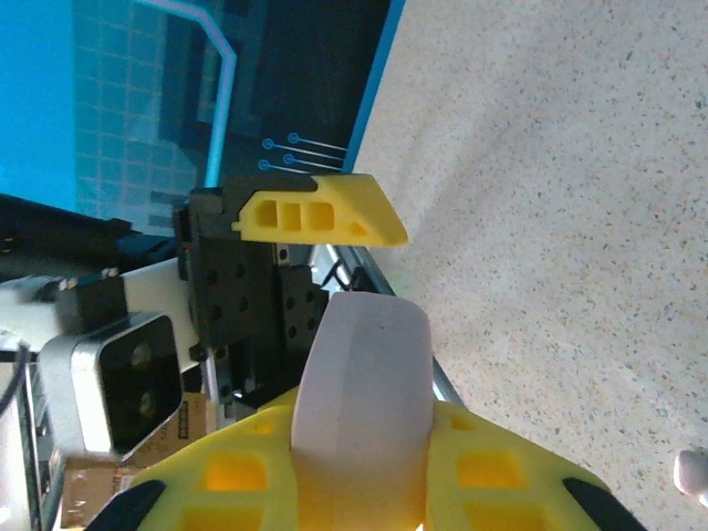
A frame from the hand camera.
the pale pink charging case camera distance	3.2 inches
